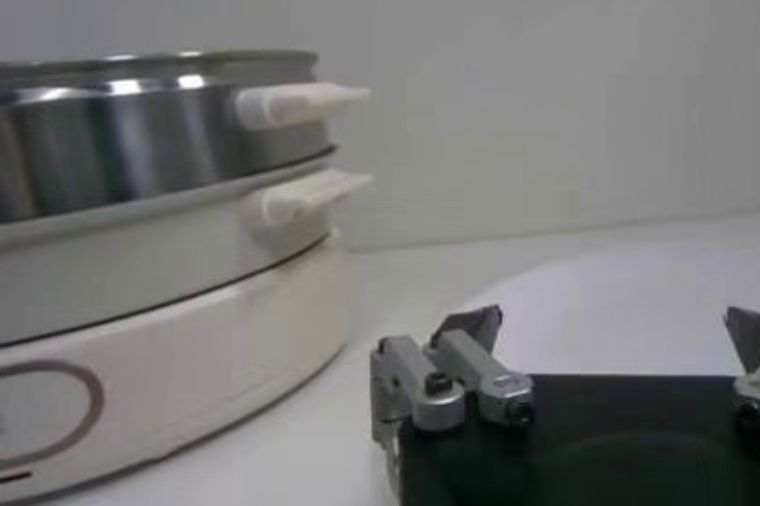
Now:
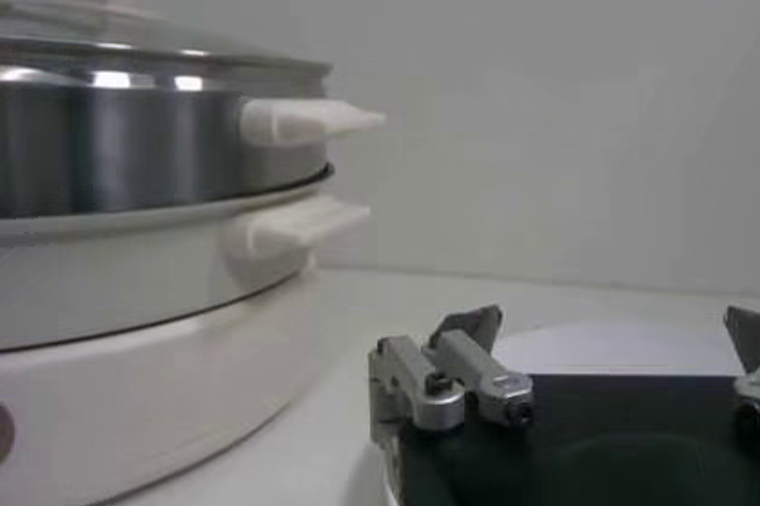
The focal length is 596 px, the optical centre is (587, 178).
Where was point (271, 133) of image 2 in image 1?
[264, 116]
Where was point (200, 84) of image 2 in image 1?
[201, 81]
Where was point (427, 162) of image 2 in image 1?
[437, 140]
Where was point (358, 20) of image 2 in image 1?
[349, 20]
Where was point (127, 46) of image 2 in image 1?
[131, 56]
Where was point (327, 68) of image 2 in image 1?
[312, 55]
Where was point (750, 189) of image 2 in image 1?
[745, 107]
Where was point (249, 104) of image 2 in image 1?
[242, 93]
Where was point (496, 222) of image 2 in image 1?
[511, 183]
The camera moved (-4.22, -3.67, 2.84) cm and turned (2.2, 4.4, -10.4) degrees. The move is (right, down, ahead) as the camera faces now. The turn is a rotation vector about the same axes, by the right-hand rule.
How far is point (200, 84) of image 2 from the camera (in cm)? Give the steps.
Match in image 1: (201, 81)
Lens distortion: small
With the camera's turn undone = (201, 81) rotated by (-2.2, -4.4, 10.4) degrees = (160, 24)
Shift in y = 24 − 84 = -60 px
Pixels from centre = 24 − 178 = -154 px
Depth = (focal length × move down − pixels from centre × move ahead) ÷ shift = (596 × (-3.67) − (-154) × 2.84) ÷ (-60) = (-2187.32 − (-437.36)) ÷ (-60) = -1749.96 ÷ (-60) = 29.2 cm
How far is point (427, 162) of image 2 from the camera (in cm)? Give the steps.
Match in image 1: (437, 140)
Lens distortion: small
With the camera's turn undone = (437, 140) rotated by (-2.2, -4.4, 10.4) degrees = (396, 131)
Shift in x = 396 − 427 = -31 px
Pixels from centre = 396 − 587 = -191 px
Depth = (focal length × move right − pixels from centre × move ahead) ÷ shift = (596 × (-4.22) − (-191) × 2.84) ÷ (-31) = (-2515.12 − (-542.44)) ÷ (-31) = -1972.68 ÷ (-31) = 63.6 cm
